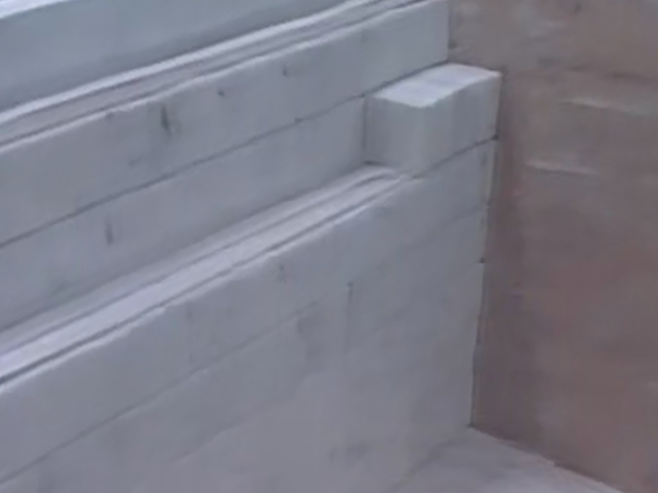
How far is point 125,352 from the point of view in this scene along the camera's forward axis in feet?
3.952

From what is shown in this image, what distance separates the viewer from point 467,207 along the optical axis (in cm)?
163.4

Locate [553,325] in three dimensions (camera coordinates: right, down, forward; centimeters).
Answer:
(35.9, 12.7, 161.6)

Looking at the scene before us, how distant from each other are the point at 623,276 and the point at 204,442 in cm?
66.1

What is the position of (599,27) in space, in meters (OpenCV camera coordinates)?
(0.386, -0.314, 1.455)

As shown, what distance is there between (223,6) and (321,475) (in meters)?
0.700

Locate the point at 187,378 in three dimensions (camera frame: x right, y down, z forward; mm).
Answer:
(-175, 166, 1300)

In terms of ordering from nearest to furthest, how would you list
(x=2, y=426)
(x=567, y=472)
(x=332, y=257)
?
(x=2, y=426), (x=332, y=257), (x=567, y=472)

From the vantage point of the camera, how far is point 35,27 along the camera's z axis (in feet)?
4.509

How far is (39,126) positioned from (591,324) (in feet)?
2.793

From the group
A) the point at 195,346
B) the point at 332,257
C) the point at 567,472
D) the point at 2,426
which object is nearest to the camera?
the point at 2,426

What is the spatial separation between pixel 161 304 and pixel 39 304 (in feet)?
0.479

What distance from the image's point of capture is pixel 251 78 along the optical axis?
137.6 centimetres

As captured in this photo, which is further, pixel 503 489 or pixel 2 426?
pixel 503 489

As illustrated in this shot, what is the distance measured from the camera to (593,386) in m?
1.578

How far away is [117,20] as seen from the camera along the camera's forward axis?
1.440 m

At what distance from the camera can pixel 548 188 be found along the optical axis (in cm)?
157.9

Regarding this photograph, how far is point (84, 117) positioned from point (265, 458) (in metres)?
0.528

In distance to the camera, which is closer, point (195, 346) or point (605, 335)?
point (195, 346)

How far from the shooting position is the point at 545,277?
1.615m

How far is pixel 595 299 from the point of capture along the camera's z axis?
1.554 metres

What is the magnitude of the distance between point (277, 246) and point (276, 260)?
0.062ft

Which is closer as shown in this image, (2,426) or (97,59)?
(2,426)
